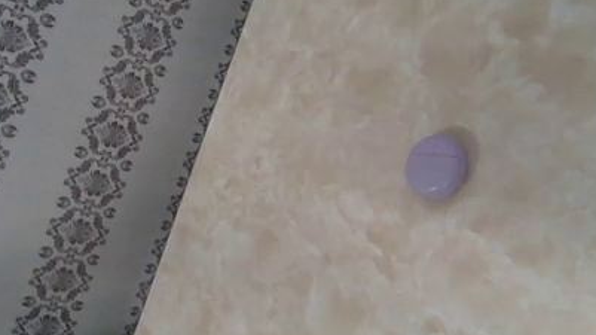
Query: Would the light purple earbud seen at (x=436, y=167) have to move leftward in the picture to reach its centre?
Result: Yes
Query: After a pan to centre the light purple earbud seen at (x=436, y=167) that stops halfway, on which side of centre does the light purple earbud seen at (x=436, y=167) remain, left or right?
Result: Right
